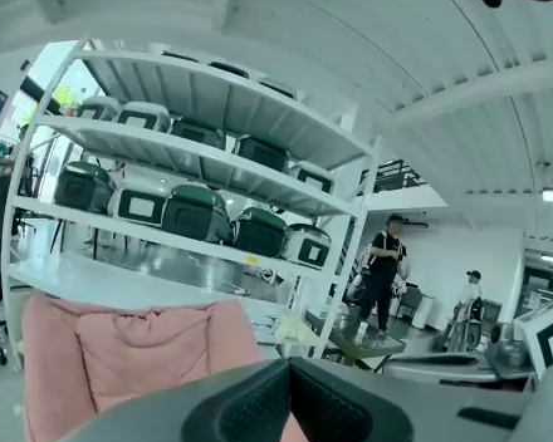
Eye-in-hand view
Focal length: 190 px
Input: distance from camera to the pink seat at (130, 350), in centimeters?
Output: 32.7 centimeters
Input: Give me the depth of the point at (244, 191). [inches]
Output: 57.5 inches
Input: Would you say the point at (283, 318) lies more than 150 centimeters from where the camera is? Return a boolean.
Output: False
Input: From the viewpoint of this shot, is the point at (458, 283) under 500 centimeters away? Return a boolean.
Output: True
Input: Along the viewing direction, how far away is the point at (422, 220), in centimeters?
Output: 368.6 centimeters
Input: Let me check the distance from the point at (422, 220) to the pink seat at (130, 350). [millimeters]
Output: 4990 millimeters
